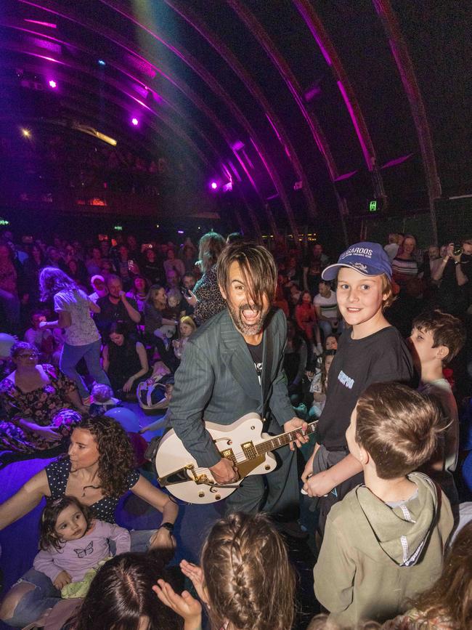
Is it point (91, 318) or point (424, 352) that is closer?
point (424, 352)

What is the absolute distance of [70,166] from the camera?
16.2 meters

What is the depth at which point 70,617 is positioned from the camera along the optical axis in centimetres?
181

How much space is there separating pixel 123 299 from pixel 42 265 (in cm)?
571

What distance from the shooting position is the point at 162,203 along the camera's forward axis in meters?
17.4

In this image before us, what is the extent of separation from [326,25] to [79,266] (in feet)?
32.2

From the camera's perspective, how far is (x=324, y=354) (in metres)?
4.77

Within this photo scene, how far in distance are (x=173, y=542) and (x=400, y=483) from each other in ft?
5.44

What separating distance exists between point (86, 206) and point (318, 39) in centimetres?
1223

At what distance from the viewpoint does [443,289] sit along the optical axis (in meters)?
4.77

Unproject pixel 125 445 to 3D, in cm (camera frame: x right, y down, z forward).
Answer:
(-81, 96, 239)

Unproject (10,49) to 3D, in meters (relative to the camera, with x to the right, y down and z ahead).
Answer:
(-9.64, -11.37, 13.84)

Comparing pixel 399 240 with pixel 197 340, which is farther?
pixel 399 240

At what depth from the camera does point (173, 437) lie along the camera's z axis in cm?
242

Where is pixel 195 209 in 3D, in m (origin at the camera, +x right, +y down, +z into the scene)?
(-2.17, -5.67, 17.42)

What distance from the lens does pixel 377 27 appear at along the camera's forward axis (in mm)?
6637

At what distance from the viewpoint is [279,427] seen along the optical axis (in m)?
2.60

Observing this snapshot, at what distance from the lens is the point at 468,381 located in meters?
4.43

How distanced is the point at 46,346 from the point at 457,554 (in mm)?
6029

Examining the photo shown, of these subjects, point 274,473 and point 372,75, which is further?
point 372,75

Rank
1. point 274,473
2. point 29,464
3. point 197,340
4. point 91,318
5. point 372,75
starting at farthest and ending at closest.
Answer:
point 372,75 → point 91,318 → point 29,464 → point 274,473 → point 197,340

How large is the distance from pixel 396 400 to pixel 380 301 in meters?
0.69

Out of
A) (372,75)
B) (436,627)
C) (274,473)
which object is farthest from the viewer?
(372,75)
